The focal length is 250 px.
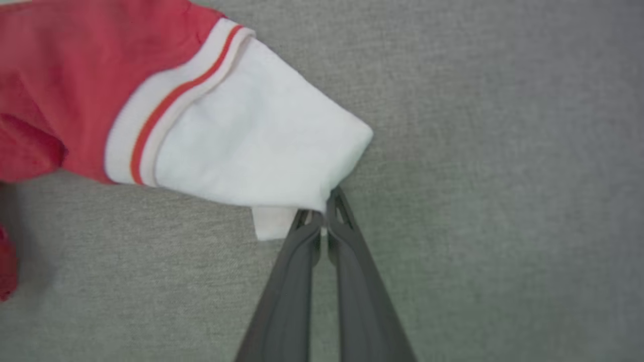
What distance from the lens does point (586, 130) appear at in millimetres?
99

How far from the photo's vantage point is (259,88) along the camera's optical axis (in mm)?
101

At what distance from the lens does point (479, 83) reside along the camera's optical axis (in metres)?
0.10

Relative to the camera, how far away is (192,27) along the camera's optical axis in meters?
0.10

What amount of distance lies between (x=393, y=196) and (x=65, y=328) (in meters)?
0.18

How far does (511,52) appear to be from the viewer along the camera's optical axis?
10.5 centimetres

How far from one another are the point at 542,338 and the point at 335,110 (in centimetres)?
12.7

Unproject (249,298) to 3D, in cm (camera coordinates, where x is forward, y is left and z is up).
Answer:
(10.7, 3.2, -5.3)

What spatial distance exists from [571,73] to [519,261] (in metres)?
0.09

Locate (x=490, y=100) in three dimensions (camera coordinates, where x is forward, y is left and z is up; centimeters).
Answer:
(10.4, -7.3, 3.3)

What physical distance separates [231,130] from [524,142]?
0.399 ft

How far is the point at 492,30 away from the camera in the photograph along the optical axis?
107 millimetres

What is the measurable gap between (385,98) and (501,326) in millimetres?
107

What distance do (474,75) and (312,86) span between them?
71mm

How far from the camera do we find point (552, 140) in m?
0.10

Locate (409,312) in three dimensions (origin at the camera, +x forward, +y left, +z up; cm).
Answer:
(10.1, -3.7, -5.6)

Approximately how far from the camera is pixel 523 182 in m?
0.10

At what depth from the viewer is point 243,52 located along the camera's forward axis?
0.10 m
